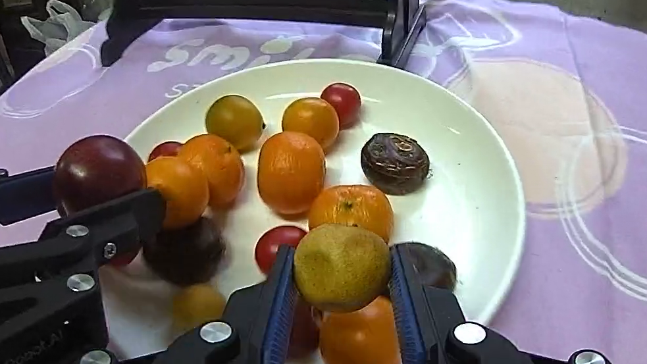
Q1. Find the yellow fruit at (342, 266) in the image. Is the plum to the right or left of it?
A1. Left

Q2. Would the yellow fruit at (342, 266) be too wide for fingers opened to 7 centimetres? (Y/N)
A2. N

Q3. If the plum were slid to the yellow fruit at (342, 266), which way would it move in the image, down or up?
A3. Down

